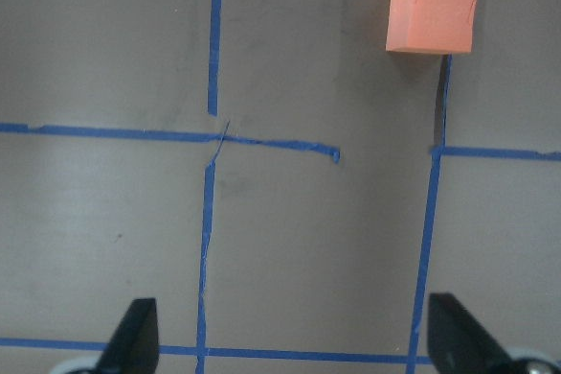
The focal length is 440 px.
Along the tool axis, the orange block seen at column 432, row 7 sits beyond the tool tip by 0.247 metres.
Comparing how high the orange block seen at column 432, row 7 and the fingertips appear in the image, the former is higher.
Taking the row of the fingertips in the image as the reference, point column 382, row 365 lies below it.
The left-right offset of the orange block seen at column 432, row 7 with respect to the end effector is 0.140 metres to the right.
